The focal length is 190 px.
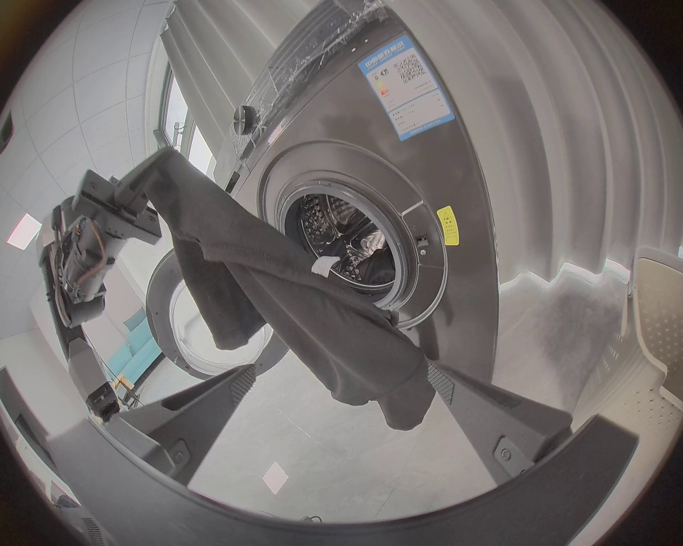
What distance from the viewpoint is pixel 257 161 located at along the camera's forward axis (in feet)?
1.046

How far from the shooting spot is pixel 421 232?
251 millimetres

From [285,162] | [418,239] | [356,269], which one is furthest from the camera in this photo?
[356,269]

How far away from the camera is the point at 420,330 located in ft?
1.232

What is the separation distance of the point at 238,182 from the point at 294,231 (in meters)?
0.192

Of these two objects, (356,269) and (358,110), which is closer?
(358,110)

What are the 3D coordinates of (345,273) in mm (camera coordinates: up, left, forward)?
(-2, -14, 657)

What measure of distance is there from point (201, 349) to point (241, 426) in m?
0.523

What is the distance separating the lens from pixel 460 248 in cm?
22.3

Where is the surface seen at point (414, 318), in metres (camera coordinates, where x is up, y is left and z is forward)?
(-0.097, -0.154, 0.369)

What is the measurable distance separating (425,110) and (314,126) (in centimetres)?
15.1

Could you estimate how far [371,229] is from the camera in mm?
664

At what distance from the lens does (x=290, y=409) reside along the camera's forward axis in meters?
0.622

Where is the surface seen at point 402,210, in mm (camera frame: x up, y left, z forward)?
(89, -85, 248)

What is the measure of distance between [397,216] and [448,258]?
0.314ft

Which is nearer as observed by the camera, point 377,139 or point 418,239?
point 377,139

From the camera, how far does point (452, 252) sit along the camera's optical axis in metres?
0.233

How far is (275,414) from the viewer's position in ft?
2.048

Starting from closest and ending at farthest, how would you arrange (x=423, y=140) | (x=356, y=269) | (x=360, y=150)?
1. (x=423, y=140)
2. (x=360, y=150)
3. (x=356, y=269)

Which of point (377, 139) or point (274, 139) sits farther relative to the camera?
point (274, 139)

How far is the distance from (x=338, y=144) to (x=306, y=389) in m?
0.814

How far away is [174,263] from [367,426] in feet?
2.302

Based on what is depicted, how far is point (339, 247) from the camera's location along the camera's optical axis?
695mm
